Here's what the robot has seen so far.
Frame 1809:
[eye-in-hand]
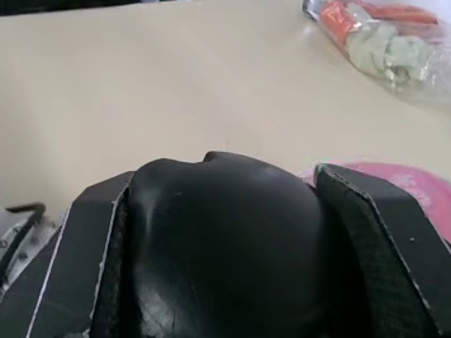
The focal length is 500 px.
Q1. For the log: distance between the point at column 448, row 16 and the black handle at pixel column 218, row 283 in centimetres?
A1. Approx. 96.5 cm.

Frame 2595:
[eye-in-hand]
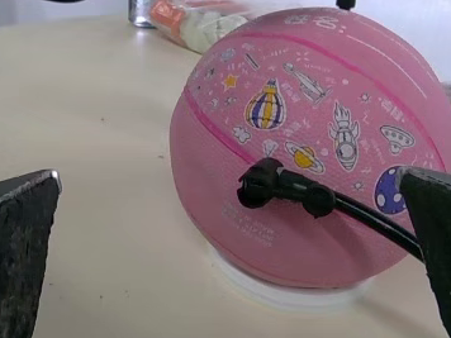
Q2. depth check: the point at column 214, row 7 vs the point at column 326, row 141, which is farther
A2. The point at column 214, row 7.

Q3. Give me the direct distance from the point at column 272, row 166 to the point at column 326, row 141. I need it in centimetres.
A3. Approx. 3.0 cm.

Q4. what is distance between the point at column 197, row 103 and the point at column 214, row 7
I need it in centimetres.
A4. Approx. 59.4 cm.

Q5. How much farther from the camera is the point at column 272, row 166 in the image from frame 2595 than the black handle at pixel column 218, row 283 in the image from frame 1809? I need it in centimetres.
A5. 16.9 cm.

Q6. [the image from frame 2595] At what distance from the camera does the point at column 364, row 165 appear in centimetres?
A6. Approx. 24.2 cm.

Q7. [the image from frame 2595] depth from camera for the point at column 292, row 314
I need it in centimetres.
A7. Approx. 30.6 cm.

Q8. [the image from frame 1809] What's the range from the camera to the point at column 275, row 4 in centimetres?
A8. Approx. 92.6 cm.

